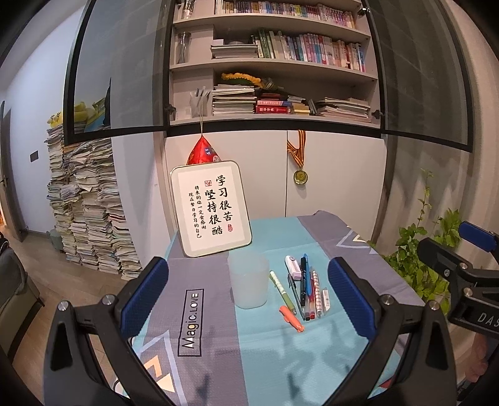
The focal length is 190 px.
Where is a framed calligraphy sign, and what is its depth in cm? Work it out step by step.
Location: (210, 208)
Endpoints: (202, 163), (218, 252)
Size in pixels = √((218 - 202)² + (252 - 163)²) = 90 px
Real size ≈ 24.3 cm
Distance = focal length · real size / size in pixels = 190 · 24.3 / 90 = 51.3 cm
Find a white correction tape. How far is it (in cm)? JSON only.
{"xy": [293, 265], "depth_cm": 41.5}
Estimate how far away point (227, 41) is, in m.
0.746
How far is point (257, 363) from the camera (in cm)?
21.2
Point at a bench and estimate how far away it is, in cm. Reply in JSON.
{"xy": [312, 359], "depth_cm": 20.9}
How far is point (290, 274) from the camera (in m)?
0.399
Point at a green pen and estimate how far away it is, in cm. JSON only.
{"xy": [282, 292], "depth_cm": 35.7}
